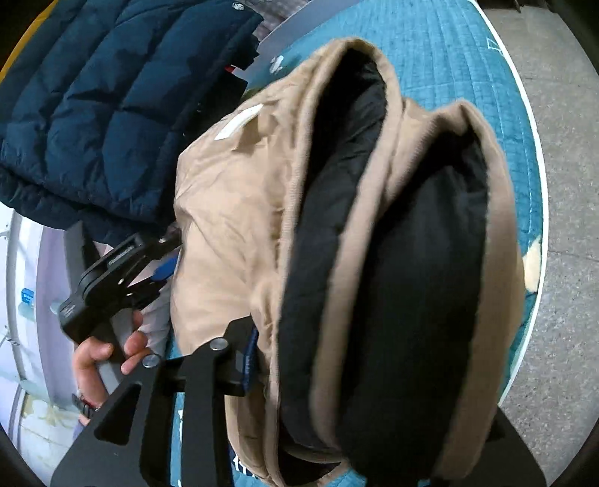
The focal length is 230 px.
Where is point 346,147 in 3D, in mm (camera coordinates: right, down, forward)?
(20, -40, 89)

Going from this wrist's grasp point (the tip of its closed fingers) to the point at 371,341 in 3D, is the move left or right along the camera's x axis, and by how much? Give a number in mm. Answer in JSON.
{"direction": "right", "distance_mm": 23}

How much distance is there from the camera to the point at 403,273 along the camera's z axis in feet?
0.234

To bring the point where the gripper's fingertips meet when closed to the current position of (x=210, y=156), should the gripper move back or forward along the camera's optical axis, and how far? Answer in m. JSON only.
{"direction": "forward", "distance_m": 0.058}

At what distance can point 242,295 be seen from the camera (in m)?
0.130

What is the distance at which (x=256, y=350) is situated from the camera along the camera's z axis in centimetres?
9.5

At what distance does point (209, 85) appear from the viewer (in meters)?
0.361

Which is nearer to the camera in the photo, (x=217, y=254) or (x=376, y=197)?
(x=376, y=197)

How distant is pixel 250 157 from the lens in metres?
0.154

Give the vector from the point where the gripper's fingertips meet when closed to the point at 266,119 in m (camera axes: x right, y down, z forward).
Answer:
(-0.024, -0.122, 0.012)

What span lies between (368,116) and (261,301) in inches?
3.85

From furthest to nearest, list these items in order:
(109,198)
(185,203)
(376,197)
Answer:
(109,198) > (185,203) > (376,197)

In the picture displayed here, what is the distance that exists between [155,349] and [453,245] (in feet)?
2.121

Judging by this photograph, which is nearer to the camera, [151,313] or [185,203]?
[185,203]

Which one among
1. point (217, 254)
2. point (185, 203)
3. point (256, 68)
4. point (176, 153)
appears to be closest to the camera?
point (217, 254)

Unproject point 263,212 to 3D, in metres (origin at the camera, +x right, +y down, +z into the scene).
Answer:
(-0.019, -0.017, 0.122)

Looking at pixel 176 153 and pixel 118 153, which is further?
pixel 176 153

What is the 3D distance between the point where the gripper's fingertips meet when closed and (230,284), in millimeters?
47

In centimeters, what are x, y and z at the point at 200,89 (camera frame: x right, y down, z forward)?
(-19.5, -30.7, 35.2)

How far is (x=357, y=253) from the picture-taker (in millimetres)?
73

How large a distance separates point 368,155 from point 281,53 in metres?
0.789

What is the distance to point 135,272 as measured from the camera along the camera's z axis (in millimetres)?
198

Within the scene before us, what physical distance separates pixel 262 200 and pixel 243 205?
0.082 ft

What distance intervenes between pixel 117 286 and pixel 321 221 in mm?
226

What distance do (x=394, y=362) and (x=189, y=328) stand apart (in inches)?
5.96

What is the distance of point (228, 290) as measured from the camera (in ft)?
0.456

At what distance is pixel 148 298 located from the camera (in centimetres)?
26.2
